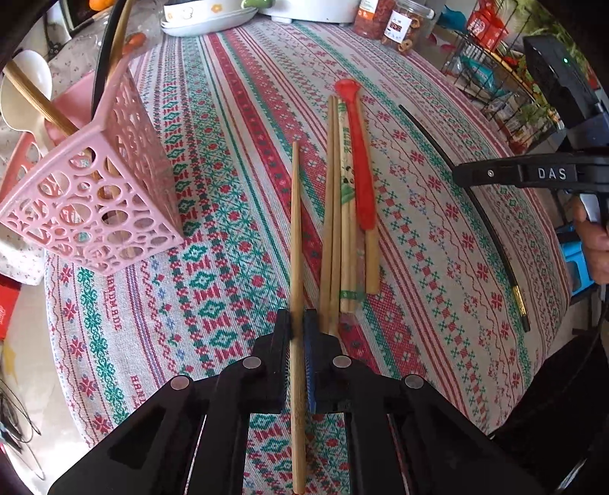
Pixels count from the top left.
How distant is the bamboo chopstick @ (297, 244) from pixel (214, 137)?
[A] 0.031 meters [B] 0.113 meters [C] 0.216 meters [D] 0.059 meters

B

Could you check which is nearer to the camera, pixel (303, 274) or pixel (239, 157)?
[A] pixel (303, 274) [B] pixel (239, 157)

A

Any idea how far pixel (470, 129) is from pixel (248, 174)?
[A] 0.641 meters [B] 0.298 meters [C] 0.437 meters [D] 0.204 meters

B

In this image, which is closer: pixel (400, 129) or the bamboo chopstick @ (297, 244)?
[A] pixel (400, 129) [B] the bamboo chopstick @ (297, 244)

B

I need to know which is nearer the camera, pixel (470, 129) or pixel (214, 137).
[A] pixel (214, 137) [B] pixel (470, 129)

A

